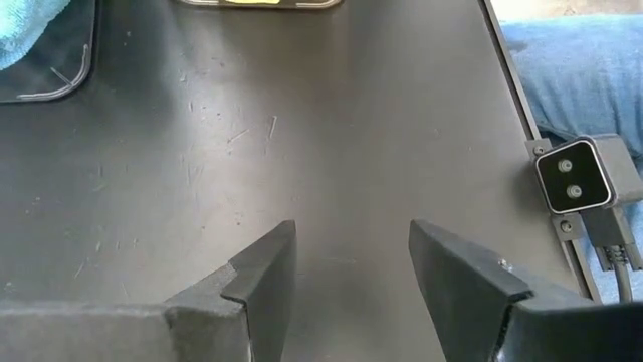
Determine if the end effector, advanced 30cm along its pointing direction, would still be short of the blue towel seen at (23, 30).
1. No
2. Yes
1. No
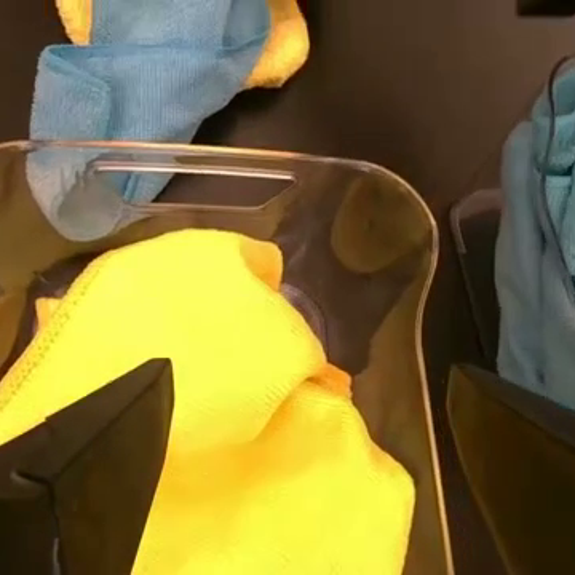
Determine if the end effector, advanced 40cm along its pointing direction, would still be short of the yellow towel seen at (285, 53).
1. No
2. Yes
1. No
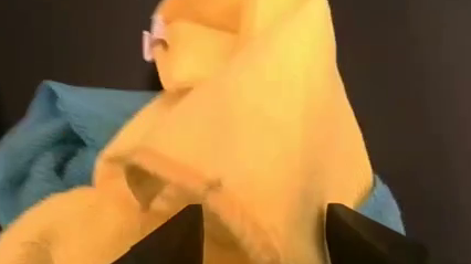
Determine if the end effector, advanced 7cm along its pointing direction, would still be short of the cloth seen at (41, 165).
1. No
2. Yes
1. No
